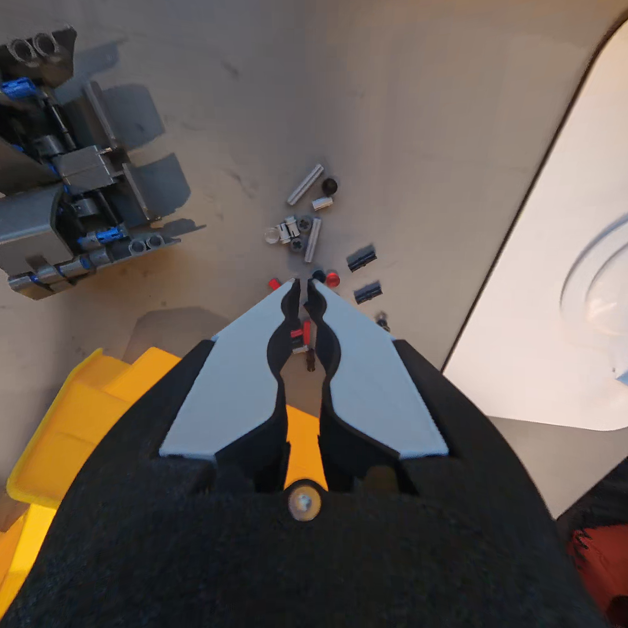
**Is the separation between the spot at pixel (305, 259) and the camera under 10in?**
yep

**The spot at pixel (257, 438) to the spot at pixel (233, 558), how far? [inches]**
Approximately 0.9in.

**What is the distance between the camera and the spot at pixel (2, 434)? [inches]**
Somewhere near 8.6in.

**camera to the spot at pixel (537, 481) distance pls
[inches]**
Close to 10.4in.

